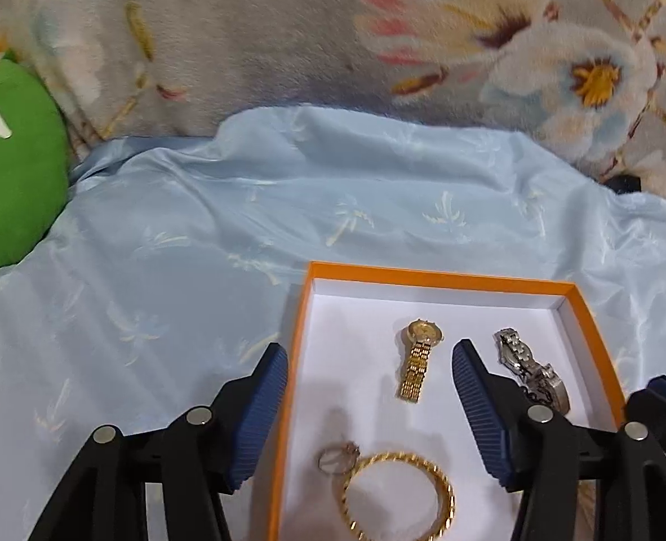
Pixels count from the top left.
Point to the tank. I'd need a view that shows the tank, and this one doesn't.
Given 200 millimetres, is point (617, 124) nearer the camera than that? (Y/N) N.
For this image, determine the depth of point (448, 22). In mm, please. Somewhere near 239 millimetres.
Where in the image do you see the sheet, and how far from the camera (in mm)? (171, 240), 271 millimetres
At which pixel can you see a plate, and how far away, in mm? I can't answer that: there isn't a plate in the photo.
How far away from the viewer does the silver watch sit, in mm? Looks like 203 millimetres.
